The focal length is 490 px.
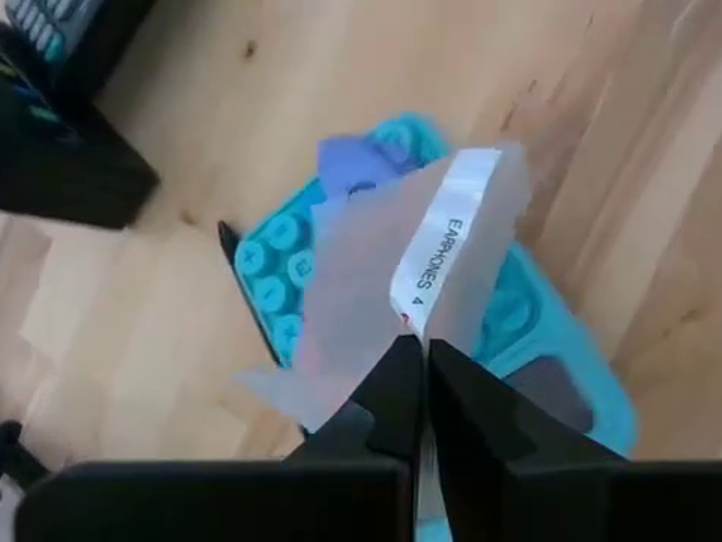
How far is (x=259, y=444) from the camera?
0.239 m

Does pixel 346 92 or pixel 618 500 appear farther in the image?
pixel 346 92

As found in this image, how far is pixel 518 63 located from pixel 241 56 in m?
0.145

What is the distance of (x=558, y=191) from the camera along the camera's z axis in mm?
191

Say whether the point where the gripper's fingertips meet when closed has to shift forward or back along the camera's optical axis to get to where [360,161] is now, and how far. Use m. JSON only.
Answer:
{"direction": "forward", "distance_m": 0.075}

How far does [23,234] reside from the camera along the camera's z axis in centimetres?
32.5

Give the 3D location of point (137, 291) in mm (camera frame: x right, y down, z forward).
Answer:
(-126, 12, 280)

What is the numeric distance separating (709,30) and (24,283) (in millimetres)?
387

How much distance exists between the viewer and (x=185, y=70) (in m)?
0.277

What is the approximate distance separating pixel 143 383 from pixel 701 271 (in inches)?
10.68

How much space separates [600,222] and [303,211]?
121 mm

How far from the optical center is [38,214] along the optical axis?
0.770ft

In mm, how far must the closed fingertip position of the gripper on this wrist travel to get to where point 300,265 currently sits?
109

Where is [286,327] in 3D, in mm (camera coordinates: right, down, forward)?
(-31, 24, 207)

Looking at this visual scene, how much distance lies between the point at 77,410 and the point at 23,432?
51mm

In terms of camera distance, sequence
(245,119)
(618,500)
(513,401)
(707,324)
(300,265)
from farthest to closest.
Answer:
(245,119)
(300,265)
(707,324)
(513,401)
(618,500)

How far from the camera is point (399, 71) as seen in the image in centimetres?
22.3

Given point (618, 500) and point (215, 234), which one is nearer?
point (618, 500)

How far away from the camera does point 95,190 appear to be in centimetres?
24.9

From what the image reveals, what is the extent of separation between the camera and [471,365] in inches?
3.47

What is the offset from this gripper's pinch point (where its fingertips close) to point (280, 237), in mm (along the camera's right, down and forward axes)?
(-49, -35, 102)

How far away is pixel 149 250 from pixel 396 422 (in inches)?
9.74

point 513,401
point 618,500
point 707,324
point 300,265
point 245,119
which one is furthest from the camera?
point 245,119

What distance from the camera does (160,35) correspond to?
11.31 inches

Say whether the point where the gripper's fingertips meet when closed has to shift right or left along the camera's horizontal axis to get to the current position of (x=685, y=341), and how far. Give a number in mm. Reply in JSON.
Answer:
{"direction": "right", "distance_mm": 102}

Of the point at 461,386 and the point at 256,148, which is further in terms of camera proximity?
the point at 256,148

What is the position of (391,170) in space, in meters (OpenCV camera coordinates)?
(0.011, -0.037, 0.179)
